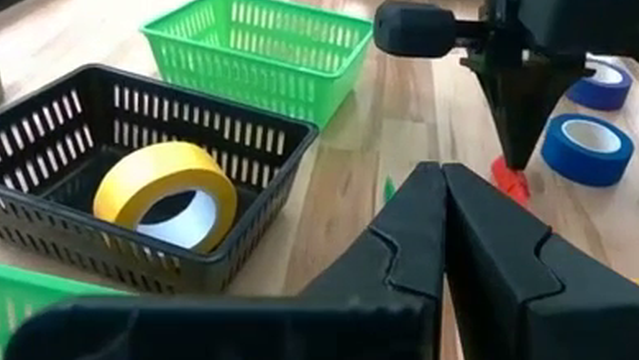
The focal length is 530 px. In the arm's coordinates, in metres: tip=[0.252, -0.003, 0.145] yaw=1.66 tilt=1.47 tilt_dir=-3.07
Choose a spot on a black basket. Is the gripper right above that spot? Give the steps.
Black basket: at (20, 156)
Spot straight below the gripper: below the image
Error right in the image ≈ -0.203 m
Error up in the image ≈ 0.159 m
Image right, in the arm's axes = (cos(yaw), sin(yaw)) = (cos(1.66), sin(1.66)) = (-0.089, 0.996)
Image up, in the arm's axes = (-sin(yaw), cos(yaw)) = (-0.996, -0.089)
Move = error right × image right + error up × image up = -0.203 × (-0.089, 0.996) + 0.159 × (-0.996, -0.089) = (-0.140, -0.216) m
Goal = tip + move = (0.252, -0.003) + (-0.140, -0.216) = (0.112, -0.219) m
Length of the move = √((-0.140)² + (-0.216)²) = 0.257 m
Lined up (within 0.02 m)? 0.257 ≥ 0.02, so no
